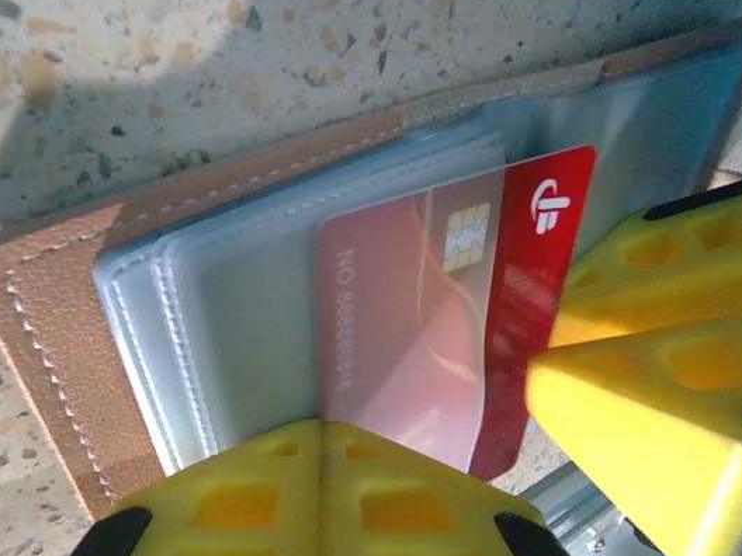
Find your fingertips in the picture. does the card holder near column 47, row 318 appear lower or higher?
higher
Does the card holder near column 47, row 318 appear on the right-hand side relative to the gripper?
no
